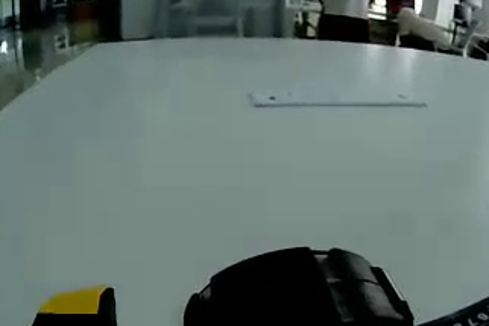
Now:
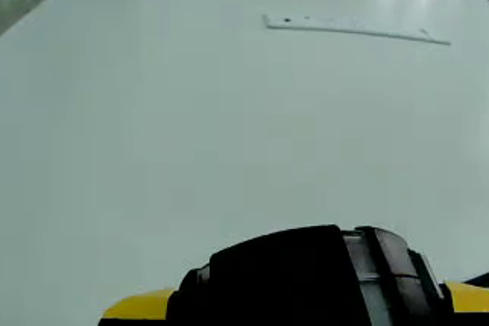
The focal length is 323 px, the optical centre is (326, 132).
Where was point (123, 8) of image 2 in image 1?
[119, 88]
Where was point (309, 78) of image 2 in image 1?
[298, 150]
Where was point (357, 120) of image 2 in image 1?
[347, 185]
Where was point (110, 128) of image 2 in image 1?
[112, 200]
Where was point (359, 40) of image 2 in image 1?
[344, 110]
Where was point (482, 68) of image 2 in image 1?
[465, 123]
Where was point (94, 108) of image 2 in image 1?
[97, 182]
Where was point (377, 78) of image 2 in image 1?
[364, 144]
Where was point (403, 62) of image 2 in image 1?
[388, 128]
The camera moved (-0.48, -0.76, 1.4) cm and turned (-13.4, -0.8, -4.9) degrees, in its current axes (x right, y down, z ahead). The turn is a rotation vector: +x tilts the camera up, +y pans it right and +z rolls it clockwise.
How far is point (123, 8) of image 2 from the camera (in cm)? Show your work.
In image 1: (119, 88)
Lens distortion: too large to triangulate
Estimated depth ≈ 37.6 cm
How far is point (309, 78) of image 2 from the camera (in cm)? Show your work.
In image 1: (298, 150)
Lens distortion: small
Without the rotation = (298, 150) rotated by (13.4, 0.8, 4.9) degrees = (304, 72)
Parallax in y = 72 - 78 = -6 px, too small to triangulate
Estimated depth ≈ 29.7 cm
